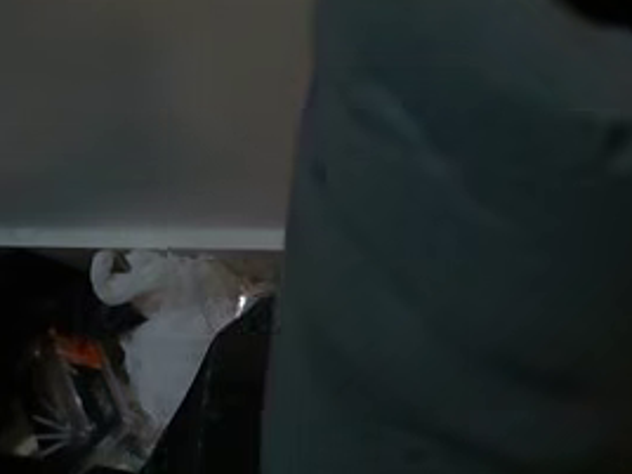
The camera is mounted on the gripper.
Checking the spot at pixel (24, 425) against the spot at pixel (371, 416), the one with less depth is the spot at pixel (371, 416).
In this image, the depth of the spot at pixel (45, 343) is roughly twenty-nine inches.
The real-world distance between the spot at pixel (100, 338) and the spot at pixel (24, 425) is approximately four inches.
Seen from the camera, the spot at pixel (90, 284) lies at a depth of twenty-eight inches.
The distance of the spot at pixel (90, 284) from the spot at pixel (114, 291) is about one inch.
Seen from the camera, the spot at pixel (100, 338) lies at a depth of twenty-eight inches.
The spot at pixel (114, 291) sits twenty-eight inches from the camera.
